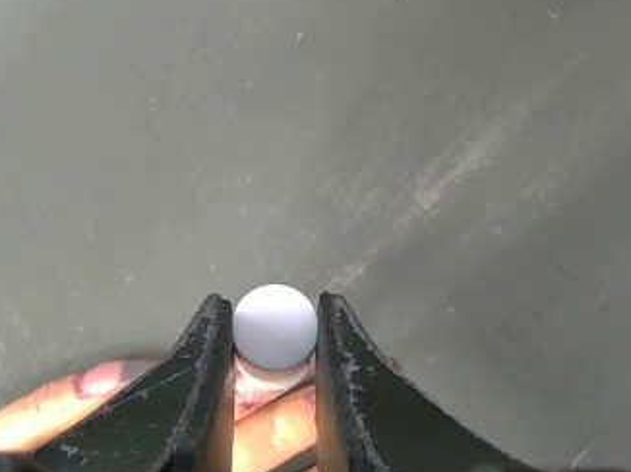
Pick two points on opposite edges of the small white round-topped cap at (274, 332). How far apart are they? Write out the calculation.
Actual size ≈ 1.5 cm
Opposite edges: (274, 285), (274, 370)
Size in the image = 370 - 285 = 85 px
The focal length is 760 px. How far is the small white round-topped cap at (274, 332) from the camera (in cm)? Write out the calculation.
Depth = focal length · actual size / size in the image = 760 · 1.5 / 85 = 13.4 cm
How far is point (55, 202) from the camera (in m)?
0.235
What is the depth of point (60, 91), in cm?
23.2
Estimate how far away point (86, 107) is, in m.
0.228
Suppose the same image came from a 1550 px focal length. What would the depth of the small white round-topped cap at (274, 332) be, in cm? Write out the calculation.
Depth = focal length · actual size / size in the image = 1550 · 1.5 / 85 = 27.4 cm
